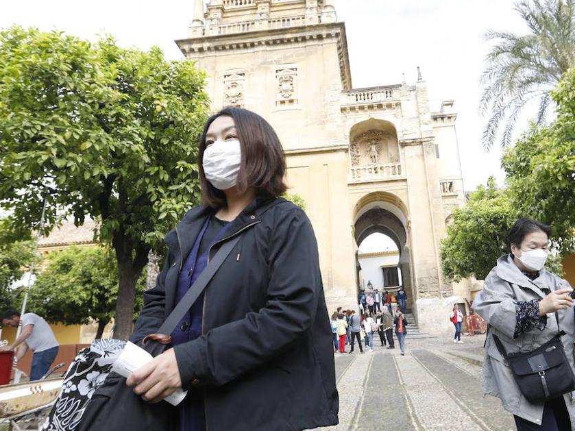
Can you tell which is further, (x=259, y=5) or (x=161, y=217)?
(x=259, y=5)

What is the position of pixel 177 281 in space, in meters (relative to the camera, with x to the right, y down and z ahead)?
(-0.34, 0.21, 1.43)

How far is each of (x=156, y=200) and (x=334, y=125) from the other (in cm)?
1722

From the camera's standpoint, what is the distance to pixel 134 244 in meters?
9.44

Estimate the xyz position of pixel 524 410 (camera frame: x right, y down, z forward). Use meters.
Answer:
(1.13, 0.93, 1.91)

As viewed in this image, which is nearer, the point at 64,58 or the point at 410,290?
the point at 64,58

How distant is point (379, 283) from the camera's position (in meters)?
42.2

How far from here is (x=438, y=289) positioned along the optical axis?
861 inches

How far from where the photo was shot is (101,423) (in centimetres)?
110

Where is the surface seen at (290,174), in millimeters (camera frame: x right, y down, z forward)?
(315, -2325, 24199)

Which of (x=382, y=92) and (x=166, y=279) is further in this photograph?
(x=382, y=92)

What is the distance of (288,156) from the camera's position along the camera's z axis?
24.4 meters

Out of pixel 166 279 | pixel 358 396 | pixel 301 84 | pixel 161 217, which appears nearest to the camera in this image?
pixel 166 279

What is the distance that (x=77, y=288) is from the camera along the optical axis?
17.5 meters

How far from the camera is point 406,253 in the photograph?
1027 inches

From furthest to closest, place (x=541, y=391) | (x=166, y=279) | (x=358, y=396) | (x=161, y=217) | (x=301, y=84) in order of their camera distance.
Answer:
(x=301, y=84)
(x=161, y=217)
(x=358, y=396)
(x=541, y=391)
(x=166, y=279)

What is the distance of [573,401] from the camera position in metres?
1.96

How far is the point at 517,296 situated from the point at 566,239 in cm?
723

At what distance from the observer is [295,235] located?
131 centimetres

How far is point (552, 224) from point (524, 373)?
5.61 metres

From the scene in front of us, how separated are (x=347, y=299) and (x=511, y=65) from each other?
43.1 ft

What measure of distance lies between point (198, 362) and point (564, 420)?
6.41ft

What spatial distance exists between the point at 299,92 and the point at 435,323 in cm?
1490
